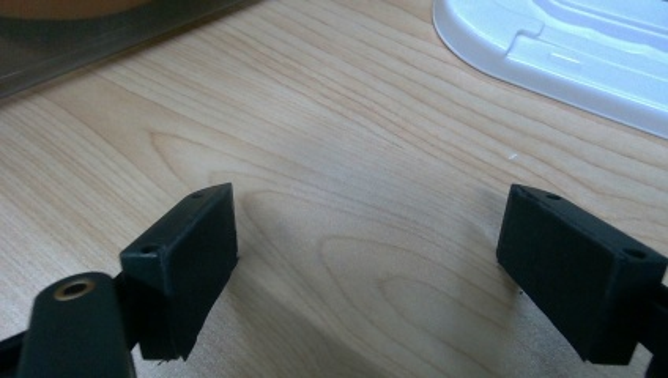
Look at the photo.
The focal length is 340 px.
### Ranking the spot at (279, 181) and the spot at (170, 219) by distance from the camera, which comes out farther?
The spot at (279, 181)

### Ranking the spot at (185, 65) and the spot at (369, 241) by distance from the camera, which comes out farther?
The spot at (185, 65)

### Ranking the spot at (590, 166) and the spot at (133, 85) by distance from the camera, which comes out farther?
The spot at (133, 85)

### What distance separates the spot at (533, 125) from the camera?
4.9in

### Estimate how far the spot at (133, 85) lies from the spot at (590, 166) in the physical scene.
6.8in

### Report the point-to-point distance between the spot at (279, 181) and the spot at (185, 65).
2.8in

